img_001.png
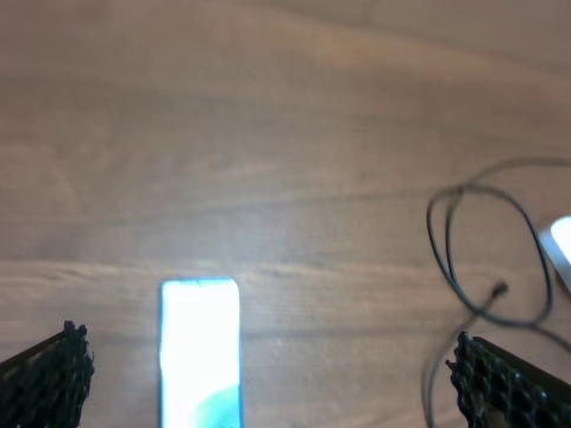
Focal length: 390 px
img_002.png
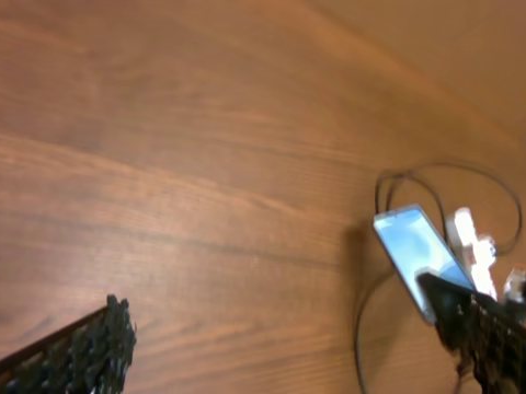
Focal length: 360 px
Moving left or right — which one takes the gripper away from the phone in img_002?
Left.
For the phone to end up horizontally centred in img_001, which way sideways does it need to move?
Right.
